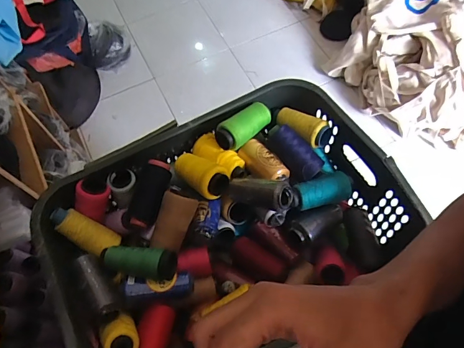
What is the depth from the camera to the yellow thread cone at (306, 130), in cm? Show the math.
Edge pixels: (281, 108), (328, 140)
Real size across the line of sight ≈ 10.9 cm
Size in pixels = √((328 - 281)² + (140 - 108)²) = 57 px
Focal length ≈ 360 px
Distance from the camera = focal length · real size / size in pixels = 360 · 10.9 / 57 = 68.8 cm
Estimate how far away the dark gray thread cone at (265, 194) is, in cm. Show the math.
Edge pixels: (227, 189), (295, 198)
Real size across the line of sight ≈ 11.8 cm
Size in pixels = √((295 - 227)² + (198 - 189)²) = 69 px
Distance from the camera = focal length · real size / size in pixels = 360 · 11.8 / 69 = 61.6 cm
